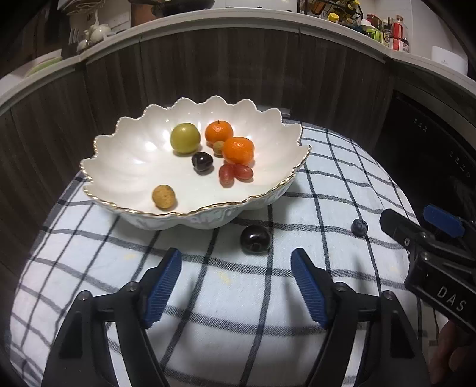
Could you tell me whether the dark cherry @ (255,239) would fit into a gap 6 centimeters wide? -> Yes.
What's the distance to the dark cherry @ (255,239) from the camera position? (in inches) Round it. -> 6 inches.
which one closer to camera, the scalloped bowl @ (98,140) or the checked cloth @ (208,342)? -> The checked cloth.
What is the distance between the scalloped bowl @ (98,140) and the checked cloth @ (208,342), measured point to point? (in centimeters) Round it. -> 27 centimeters.
